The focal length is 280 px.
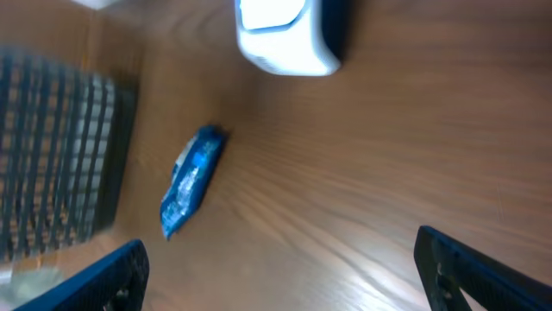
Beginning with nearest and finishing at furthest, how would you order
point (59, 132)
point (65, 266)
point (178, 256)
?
point (178, 256)
point (59, 132)
point (65, 266)

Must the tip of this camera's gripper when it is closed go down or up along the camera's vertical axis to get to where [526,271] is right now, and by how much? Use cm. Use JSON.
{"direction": "down", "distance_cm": 4.0}

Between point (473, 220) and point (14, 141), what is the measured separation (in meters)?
0.603

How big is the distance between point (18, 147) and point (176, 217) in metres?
0.289

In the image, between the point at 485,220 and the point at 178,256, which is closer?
the point at 485,220

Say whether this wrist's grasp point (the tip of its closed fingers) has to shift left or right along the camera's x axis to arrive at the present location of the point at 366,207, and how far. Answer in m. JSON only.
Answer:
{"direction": "right", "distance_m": 0.083}

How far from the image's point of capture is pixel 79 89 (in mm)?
488

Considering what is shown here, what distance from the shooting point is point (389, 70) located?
0.243 meters

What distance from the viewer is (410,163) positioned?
0.744ft

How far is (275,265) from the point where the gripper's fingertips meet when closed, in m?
0.232

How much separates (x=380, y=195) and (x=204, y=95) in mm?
292

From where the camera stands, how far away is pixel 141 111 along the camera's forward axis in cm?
55.7

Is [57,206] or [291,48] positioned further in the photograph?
[57,206]

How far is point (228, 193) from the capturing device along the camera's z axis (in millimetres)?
369

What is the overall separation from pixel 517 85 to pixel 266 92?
231 millimetres

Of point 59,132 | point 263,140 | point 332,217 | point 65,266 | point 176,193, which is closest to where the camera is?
point 332,217

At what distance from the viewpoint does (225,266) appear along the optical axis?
1.195 feet

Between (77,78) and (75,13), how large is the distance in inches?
17.93

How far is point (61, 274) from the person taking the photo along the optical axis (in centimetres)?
84.1

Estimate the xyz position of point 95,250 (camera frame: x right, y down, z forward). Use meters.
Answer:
(-0.431, 0.233, 0.671)

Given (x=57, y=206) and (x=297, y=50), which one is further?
(x=57, y=206)

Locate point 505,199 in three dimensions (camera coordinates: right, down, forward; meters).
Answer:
(0.156, 0.030, 0.186)

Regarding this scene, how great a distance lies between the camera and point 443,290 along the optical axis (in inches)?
3.25

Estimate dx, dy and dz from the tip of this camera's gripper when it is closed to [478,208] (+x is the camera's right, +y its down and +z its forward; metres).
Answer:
(0.145, 0.003, 0.101)

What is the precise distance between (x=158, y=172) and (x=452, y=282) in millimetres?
490

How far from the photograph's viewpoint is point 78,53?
81.2 cm

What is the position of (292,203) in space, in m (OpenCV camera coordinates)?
(0.021, 0.052, 0.300)
